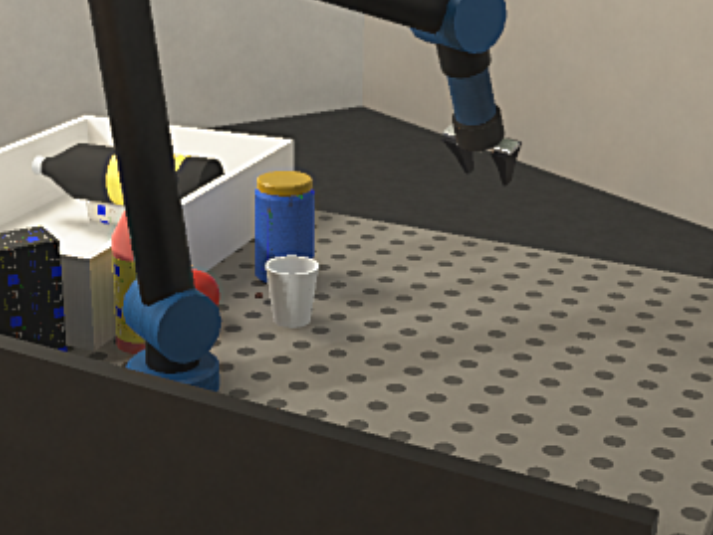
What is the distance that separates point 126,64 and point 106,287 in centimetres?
36.8

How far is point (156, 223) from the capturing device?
1.233 meters

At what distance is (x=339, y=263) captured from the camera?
68.21 inches

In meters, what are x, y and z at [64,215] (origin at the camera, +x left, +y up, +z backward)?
(0.473, 0.084, -1.899)

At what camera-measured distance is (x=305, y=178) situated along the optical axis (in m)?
1.626

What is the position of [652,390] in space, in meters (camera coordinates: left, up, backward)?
(-0.334, -0.139, -1.378)

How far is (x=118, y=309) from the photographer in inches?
55.90

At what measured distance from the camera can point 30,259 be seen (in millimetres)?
1325

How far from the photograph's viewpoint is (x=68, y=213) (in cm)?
190.8

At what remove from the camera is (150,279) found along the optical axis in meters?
1.262

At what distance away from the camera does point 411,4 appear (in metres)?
1.306

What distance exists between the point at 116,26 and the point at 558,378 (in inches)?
25.48

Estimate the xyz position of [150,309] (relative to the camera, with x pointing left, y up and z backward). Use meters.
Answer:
(0.223, -0.045, -1.276)

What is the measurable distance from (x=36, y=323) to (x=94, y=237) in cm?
46.4

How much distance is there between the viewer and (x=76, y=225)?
185.4 centimetres
